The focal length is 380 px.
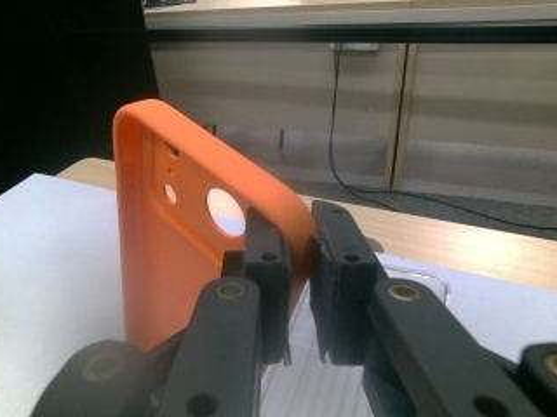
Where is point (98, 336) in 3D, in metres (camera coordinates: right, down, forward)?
(-0.172, 0.122, 0.351)

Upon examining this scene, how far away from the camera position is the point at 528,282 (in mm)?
393

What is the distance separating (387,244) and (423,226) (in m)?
0.06

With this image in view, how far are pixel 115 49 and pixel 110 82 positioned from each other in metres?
0.14

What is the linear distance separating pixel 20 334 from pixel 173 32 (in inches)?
41.05

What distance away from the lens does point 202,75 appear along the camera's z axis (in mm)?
1618

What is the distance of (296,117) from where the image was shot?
1.59 meters

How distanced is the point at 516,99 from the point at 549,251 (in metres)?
1.08

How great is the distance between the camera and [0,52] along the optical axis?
115.5 centimetres

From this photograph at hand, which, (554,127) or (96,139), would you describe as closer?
(554,127)

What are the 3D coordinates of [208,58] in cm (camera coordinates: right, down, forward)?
(-29.6, -62.8, 156.0)

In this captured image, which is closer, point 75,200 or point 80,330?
point 80,330

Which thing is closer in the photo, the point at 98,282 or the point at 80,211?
the point at 98,282

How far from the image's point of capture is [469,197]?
1648 mm

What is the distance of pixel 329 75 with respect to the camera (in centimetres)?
143.5

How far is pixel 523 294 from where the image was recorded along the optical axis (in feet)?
1.17

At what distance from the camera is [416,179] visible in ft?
5.66
